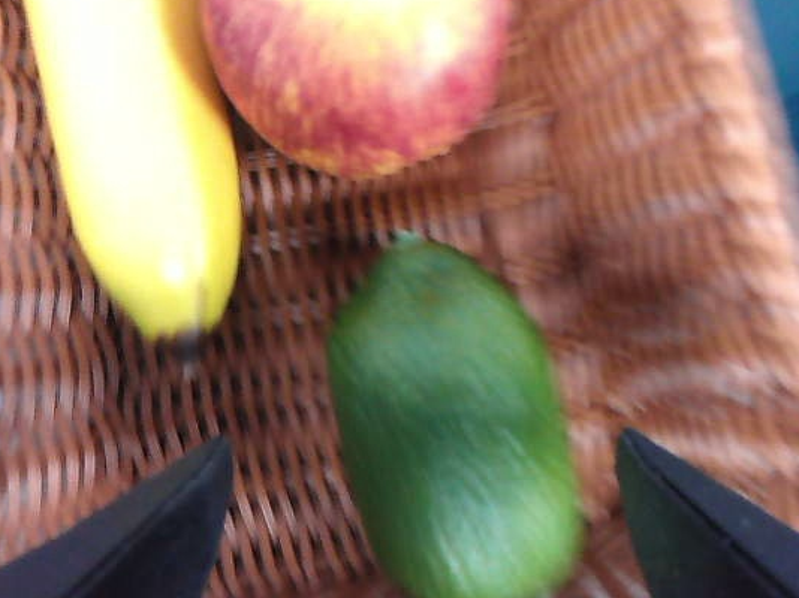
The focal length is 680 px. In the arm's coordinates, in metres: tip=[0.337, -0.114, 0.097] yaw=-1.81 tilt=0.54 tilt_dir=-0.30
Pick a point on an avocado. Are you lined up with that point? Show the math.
Avocado: pixel (454, 429)
Where the gripper would land: (430, 448)
Error right in the image: about 0.005 m
Error up in the image: about 0.003 m
Image right, in the arm's axes = (cos(yaw), sin(yaw)) = (cos(-1.81), sin(-1.81)) = (-0.237, -0.972)
Image up, in the arm's axes = (-sin(yaw), cos(yaw)) = (0.972, -0.237)
Move = error right * image right + error up * image up = 0.005 * (-0.237, -0.972) + 0.003 * (0.972, -0.237) = (0.002, -0.006) m
Target = tip + move = (0.337, -0.114) + (0.002, -0.006) = (0.339, -0.120) m
Distance to move = sqrt(0.002^2 + (-0.006)^2) = 0.006 m
Lined up (within 0.02 m)? 0.006 < 0.02, so yes
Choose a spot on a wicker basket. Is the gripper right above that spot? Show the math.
Wicker basket: pixel (657, 229)
Where the gripper would land: (430, 448)
Error right in the image: about 0.058 m
Error up in the image: about 0.051 m
Image right, in the arm's axes = (cos(yaw), sin(yaw)) = (cos(-1.81), sin(-1.81)) = (-0.237, -0.972)
Image up, in the arm's axes = (-sin(yaw), cos(yaw)) = (0.972, -0.237)
Move = error right * image right + error up * image up = 0.058 * (-0.237, -0.972) + 0.051 * (0.972, -0.237) = (0.036, -0.068) m
Target = tip + move = (0.337, -0.114) + (0.036, -0.068) = (0.373, -0.182) m
Distance to move = sqrt(0.036^2 + (-0.068)^2) = 0.077 m
Lined up (within 0.02 m)? 0.077 >= 0.02, so no
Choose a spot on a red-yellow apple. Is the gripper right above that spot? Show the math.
Red-yellow apple: pixel (355, 42)
Where the gripper would land: (430, 448)
Error right in the image: about -0.014 m
Error up in the image: about 0.080 m
Image right, in the arm's axes = (cos(yaw), sin(yaw)) = (cos(-1.81), sin(-1.81)) = (-0.237, -0.972)
Image up, in the arm's axes = (-sin(yaw), cos(yaw)) = (0.972, -0.237)
Move = error right * image right + error up * image up = -0.014 * (-0.237, -0.972) + 0.080 * (0.972, -0.237) = (0.081, -0.005) m
Target = tip + move = (0.337, -0.114) + (0.081, -0.005) = (0.418, -0.119) m
Distance to move = sqrt(0.081^2 + (-0.005)^2) = 0.081 m
Lined up (within 0.02 m)? 0.081 >= 0.02, so no
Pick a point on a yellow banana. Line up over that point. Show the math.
Yellow banana: pixel (133, 124)
Where the gripper would land: (430, 448)
Error right in the image: about -0.065 m
Error up in the image: about 0.071 m
Image right, in the arm's axes = (cos(yaw), sin(yaw)) = (cos(-1.81), sin(-1.81)) = (-0.237, -0.972)
Image up, in the arm's axes = (-sin(yaw), cos(yaw)) = (0.972, -0.237)
Move = error right * image right + error up * image up = -0.065 * (-0.237, -0.972) + 0.071 * (0.972, -0.237) = (0.084, 0.046) m
Target = tip + move = (0.337, -0.114) + (0.084, 0.046) = (0.421, -0.068) m
Distance to move = sqrt(0.084^2 + 0.046^2) = 0.096 m
Lined up before moving (within 0.02 m)? 0.096 >= 0.02, so no
